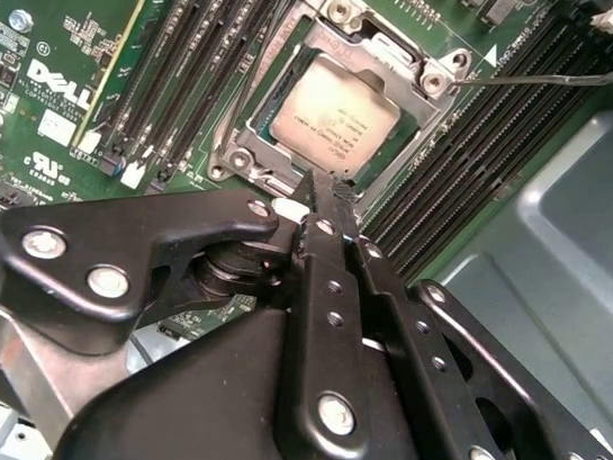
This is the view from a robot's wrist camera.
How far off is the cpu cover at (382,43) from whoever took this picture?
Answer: It's 15.9 cm away.
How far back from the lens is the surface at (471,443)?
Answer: That's 6.9 cm.
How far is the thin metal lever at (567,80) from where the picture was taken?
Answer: Close to 13.1 cm.
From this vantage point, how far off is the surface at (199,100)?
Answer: Looks like 17.9 cm.
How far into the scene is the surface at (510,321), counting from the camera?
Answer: I'd estimate 17.7 cm.
